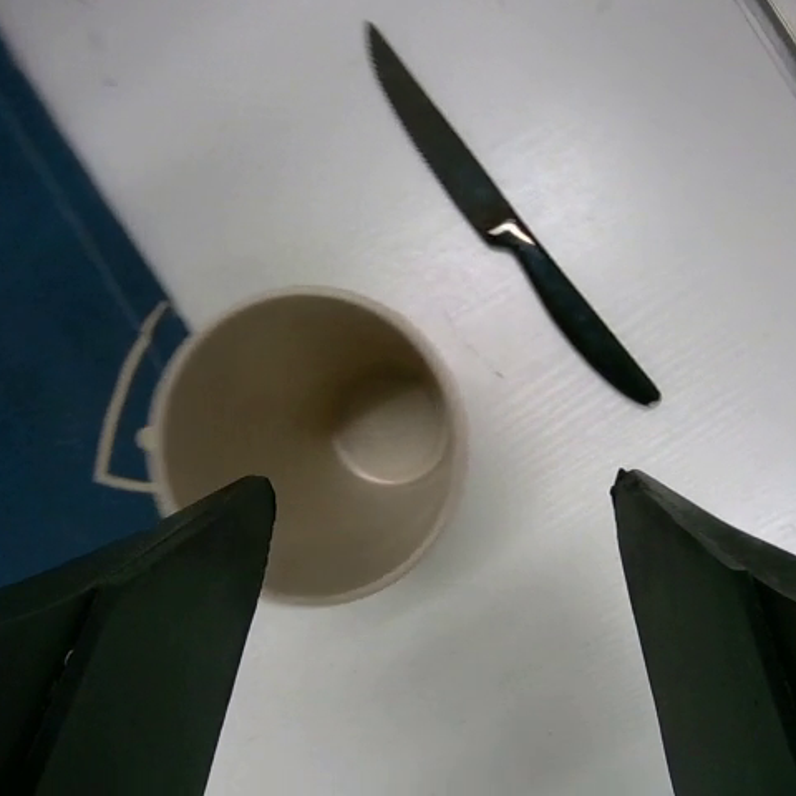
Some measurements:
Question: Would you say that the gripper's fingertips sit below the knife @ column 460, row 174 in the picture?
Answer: Yes.

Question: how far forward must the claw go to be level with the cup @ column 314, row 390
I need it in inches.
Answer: 3.7 inches in the pointing direction.

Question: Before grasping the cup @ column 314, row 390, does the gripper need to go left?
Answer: yes

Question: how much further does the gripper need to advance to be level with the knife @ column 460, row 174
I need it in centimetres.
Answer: Roughly 18.9 centimetres ahead of the tips.

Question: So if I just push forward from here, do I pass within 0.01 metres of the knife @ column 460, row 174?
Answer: no

